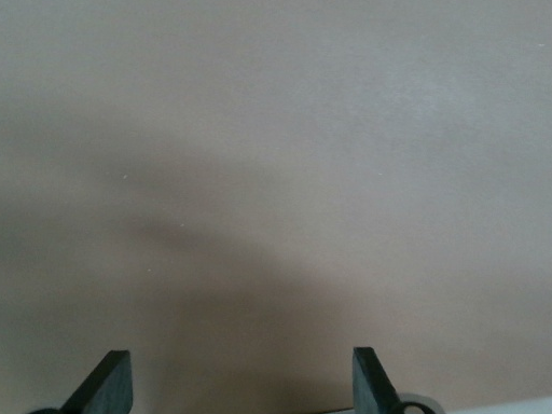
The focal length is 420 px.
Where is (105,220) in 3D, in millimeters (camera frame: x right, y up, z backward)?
(-150, -12, -363)

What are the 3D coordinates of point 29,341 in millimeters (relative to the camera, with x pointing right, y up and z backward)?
(-232, -126, -387)

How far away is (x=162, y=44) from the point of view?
0.33 metres

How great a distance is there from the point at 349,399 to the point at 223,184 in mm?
240

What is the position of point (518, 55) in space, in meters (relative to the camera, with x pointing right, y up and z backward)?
(0.197, 0.123, -0.339)

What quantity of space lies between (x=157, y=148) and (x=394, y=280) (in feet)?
0.78

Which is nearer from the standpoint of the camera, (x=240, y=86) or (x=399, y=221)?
(x=240, y=86)

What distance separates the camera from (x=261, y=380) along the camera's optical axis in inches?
15.71

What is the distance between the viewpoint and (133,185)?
0.36 m

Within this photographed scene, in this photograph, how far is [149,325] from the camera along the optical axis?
15.15 inches

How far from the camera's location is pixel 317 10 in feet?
1.08

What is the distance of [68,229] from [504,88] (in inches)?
15.32

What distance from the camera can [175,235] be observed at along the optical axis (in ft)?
1.20

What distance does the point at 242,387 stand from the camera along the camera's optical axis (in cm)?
40.0

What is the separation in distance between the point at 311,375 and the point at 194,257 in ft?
0.52

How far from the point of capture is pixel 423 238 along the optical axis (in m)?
0.37

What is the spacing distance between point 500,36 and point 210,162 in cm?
25.7

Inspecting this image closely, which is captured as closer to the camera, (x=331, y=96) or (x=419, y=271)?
(x=331, y=96)

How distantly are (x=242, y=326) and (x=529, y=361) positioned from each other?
10.80 inches

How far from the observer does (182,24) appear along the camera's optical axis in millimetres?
329
